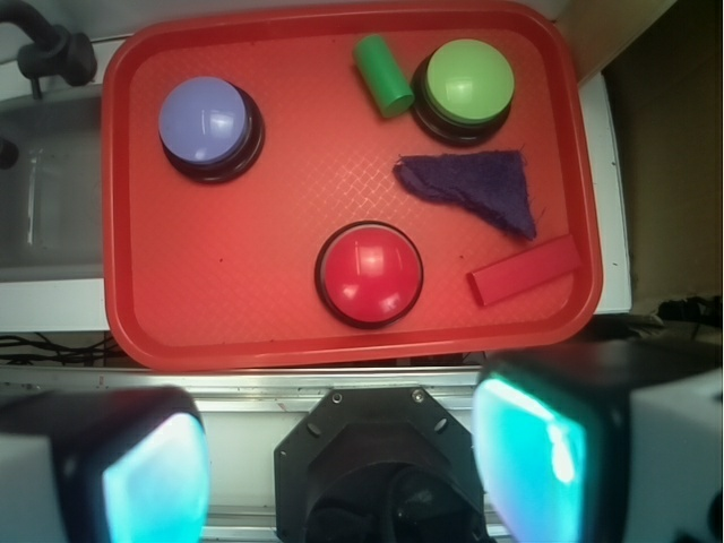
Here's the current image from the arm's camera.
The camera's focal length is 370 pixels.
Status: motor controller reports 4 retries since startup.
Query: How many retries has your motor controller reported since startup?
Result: 4 retries
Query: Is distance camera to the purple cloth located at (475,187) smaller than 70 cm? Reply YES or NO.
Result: YES
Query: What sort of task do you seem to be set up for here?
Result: Tabletop manipulation with buttons and blocks
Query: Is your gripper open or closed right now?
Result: It's open
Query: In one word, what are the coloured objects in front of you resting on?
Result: Tray
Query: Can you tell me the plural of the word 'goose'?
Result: Geese
